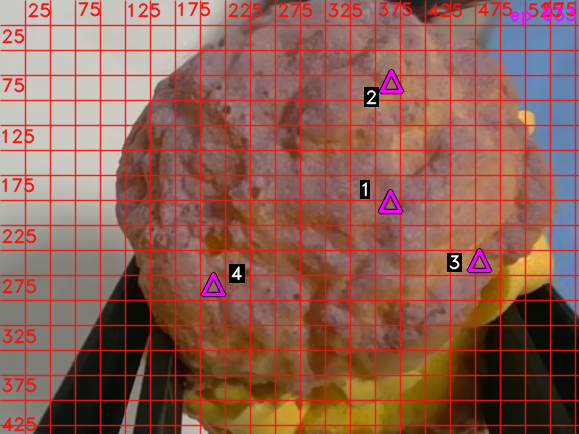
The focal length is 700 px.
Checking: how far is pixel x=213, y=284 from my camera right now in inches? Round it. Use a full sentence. Along the camera's viewing axis, pixel x=213, y=284 is 4 inches out.
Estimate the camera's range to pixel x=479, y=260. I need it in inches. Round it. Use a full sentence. From the look of it, pixel x=479, y=260 is 4 inches from the camera.
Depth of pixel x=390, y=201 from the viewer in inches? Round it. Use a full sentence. The range from the camera to pixel x=390, y=201 is 4 inches.
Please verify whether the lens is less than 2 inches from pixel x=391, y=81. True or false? false
